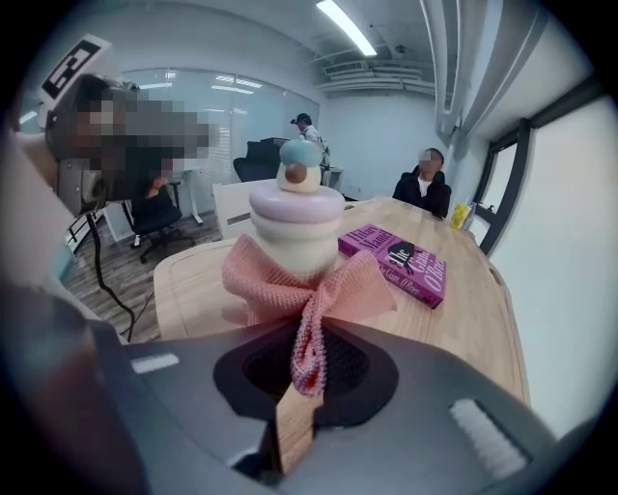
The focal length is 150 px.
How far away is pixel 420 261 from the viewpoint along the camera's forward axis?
0.917 ft

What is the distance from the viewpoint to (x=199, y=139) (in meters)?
1.613

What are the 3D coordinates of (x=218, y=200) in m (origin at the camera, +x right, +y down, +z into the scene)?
(-0.259, -0.123, 0.358)

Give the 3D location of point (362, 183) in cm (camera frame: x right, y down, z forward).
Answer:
(118.9, -143.2, 314.4)

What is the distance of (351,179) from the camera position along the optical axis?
10.814 ft

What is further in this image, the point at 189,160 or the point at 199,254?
the point at 189,160

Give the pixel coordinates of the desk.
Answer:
(473,300)

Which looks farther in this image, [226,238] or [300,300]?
[226,238]

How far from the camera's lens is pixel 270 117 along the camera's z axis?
225.7 cm

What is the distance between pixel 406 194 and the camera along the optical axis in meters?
1.056

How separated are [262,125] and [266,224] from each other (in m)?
3.232

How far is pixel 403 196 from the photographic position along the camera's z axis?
1.080 meters

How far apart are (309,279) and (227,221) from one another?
1.316 ft

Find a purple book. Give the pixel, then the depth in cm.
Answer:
(398, 258), 28.1 cm

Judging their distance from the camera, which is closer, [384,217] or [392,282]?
[392,282]

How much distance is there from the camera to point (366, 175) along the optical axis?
3.013 metres

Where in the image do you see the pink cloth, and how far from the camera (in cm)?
[309,286], 10.9 cm

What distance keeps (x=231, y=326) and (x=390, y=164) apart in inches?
136.61

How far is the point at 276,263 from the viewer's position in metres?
0.108

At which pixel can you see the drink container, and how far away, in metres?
(294, 218), 0.094 metres

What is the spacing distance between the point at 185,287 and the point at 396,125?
3.697 meters
